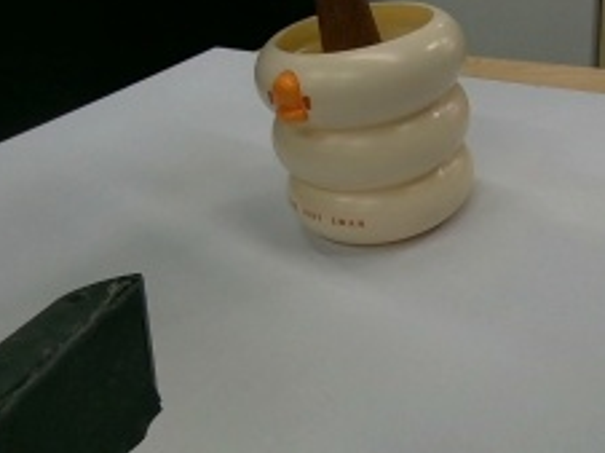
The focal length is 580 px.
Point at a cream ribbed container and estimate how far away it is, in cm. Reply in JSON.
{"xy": [368, 105], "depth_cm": 25.2}
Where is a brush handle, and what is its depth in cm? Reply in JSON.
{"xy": [349, 30], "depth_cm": 27.8}
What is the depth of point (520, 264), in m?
0.271
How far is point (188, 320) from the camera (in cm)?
27.9
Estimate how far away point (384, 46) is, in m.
0.250
